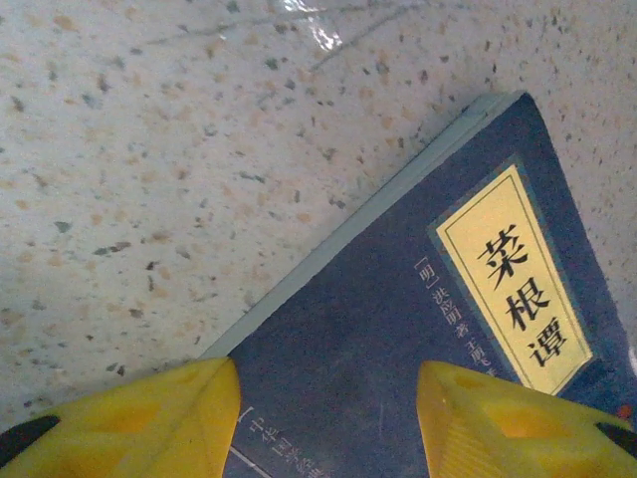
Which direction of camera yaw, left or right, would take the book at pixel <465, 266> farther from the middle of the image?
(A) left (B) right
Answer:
(A)
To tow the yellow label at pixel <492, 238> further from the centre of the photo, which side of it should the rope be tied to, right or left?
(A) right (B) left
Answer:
(A)
